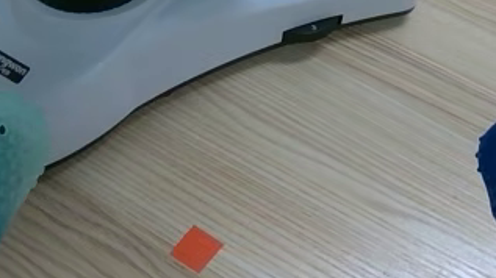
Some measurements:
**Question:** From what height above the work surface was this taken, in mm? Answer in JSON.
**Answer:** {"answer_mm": 295}

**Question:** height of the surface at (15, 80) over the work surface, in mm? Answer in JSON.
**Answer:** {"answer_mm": 55}

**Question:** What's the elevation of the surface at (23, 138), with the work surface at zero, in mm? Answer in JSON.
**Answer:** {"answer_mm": 199}

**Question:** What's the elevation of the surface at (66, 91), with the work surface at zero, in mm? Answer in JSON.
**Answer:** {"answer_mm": 55}

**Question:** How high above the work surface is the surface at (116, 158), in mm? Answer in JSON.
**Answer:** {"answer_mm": 0}

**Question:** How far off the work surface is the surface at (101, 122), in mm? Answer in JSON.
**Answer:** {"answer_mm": 26}

